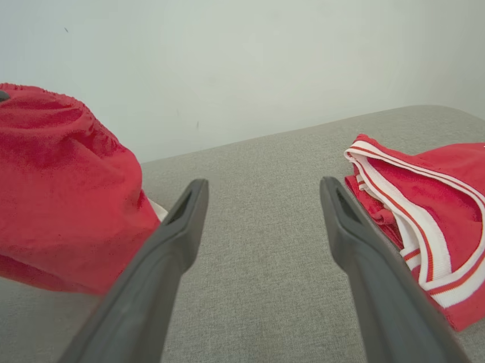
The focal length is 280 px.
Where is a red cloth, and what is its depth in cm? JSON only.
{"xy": [30, 207], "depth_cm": 17.6}
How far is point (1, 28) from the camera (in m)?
0.52
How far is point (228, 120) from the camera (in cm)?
63.2
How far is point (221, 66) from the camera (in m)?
0.58
